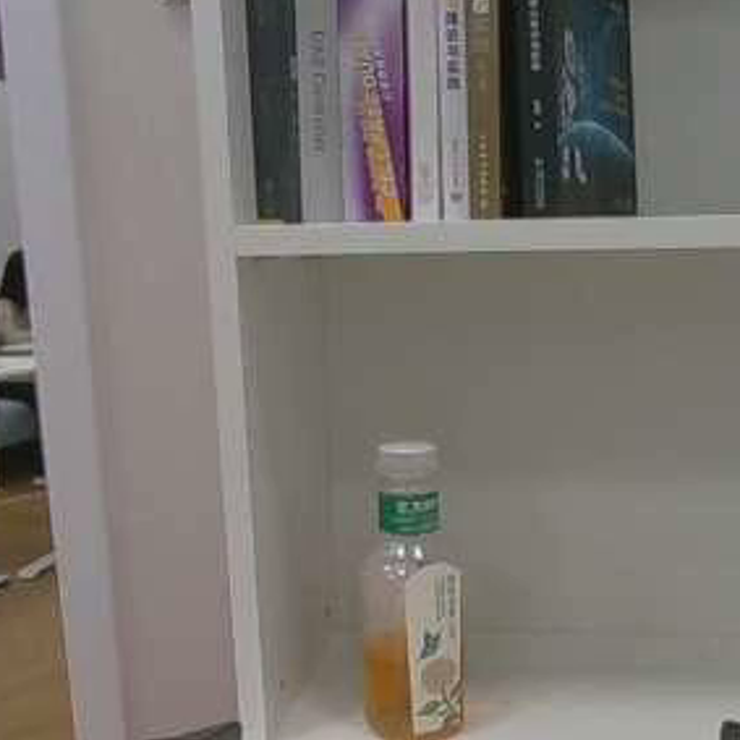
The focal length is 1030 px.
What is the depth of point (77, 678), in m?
0.866
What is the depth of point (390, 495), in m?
0.673
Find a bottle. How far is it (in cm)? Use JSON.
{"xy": [411, 589], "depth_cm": 67.2}
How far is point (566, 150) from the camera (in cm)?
65.6
